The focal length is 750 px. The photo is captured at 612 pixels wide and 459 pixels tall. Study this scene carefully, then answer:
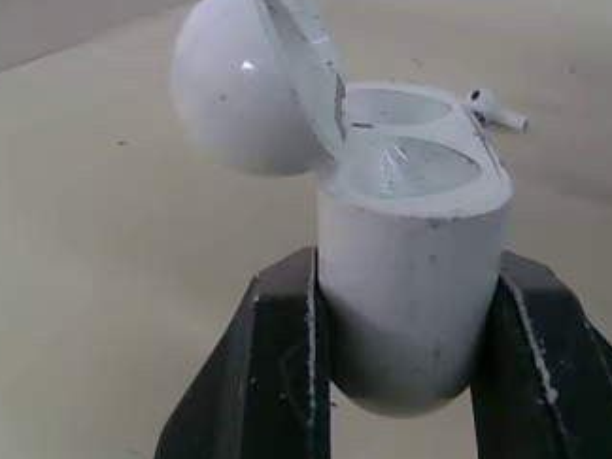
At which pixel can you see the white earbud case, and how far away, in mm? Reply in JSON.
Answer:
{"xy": [408, 225], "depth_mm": 69}

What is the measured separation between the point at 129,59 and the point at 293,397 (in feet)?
1.04

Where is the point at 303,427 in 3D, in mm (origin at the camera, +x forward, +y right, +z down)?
(64, 0, 17)

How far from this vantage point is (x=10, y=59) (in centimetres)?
34.7

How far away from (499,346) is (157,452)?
0.04 metres

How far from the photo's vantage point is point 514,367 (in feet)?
0.24

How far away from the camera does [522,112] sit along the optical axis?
1.079ft

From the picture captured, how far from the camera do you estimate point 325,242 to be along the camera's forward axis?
0.08 metres

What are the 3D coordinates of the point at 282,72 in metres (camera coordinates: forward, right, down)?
(0.065, -0.002, -0.014)

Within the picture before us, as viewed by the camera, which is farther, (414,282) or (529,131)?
(529,131)

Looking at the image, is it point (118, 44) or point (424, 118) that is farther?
point (118, 44)

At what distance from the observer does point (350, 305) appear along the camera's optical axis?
7.8cm

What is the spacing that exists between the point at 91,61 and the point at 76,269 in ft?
0.56

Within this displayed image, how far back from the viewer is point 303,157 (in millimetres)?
70

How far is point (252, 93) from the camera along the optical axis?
6.6cm

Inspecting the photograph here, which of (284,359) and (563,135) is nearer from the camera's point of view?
(284,359)

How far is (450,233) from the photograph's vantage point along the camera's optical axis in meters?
0.07
